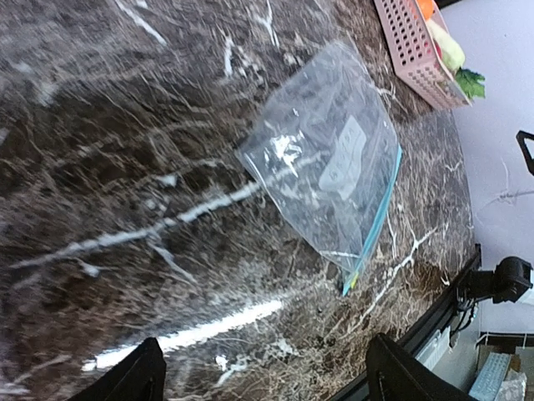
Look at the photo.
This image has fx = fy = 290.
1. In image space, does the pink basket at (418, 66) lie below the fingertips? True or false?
False.
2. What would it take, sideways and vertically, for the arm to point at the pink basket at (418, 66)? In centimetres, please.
Move the gripper 23.6 cm right and 13.0 cm up.
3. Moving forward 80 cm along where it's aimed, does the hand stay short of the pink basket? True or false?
false
